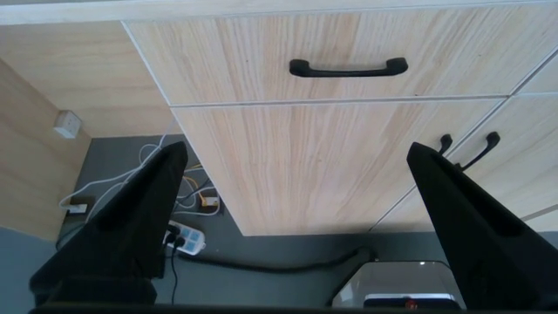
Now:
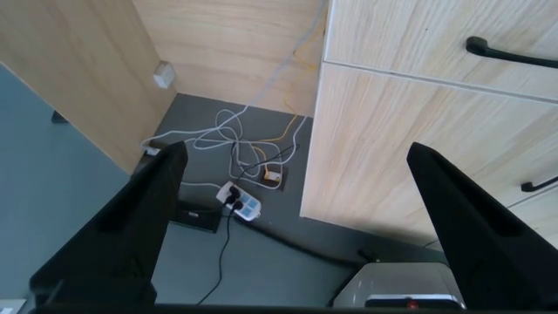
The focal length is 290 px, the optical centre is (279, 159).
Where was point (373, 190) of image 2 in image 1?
[294, 201]
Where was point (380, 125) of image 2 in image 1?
[262, 148]
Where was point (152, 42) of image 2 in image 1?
[41, 94]
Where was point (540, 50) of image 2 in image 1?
[357, 61]
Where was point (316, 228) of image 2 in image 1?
[264, 242]
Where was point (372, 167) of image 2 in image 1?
[280, 183]
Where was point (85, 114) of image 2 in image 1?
out of view
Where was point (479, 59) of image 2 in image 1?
[311, 77]
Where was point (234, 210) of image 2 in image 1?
[177, 248]
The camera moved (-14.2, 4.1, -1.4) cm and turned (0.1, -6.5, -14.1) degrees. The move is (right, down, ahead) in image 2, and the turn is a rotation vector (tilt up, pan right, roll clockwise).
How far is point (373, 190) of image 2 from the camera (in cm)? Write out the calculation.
Match in image 1: (294, 201)
Lens distortion: small
Corrected for the turn = (294, 201) rotated by (-0.1, 6.5, 14.1) degrees = (316, 208)
Disparity in x = 316 - 373 = -57 px
Pixels from centre = 316 - 279 = 37 px
Depth = (focal length * move right - pixels from centre * move ahead) / disparity = (290 * (-14.2) - 37 * (-1.4)) / (-57) = (-4118 - (-51.8)) / (-57) = -4066.2 / (-57) = 71.3 cm
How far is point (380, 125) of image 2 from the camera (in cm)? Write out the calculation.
Match in image 1: (262, 148)
Lens distortion: small
Corrected for the turn = (262, 148) rotated by (-0.1, 6.5, 14.1) degrees = (298, 149)
Disparity in x = 298 - 380 = -82 px
Pixels from centre = 298 - 279 = 19 px
Depth = (focal length * move right - pixels from centre * move ahead) / disparity = (290 * (-14.2) - 19 * (-1.4)) / (-82) = (-4118 - (-26.6)) / (-82) = -4091.4 / (-82) = 49.9 cm
